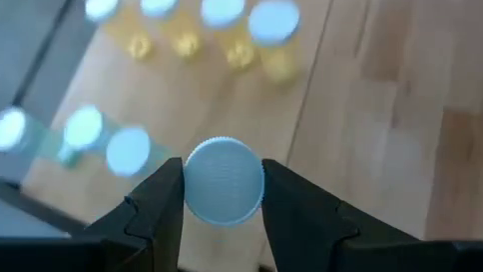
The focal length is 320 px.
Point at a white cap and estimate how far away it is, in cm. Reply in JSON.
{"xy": [273, 17], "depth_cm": 17.3}
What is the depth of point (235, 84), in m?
0.24
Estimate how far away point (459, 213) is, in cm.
28.5
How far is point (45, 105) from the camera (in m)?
1.62
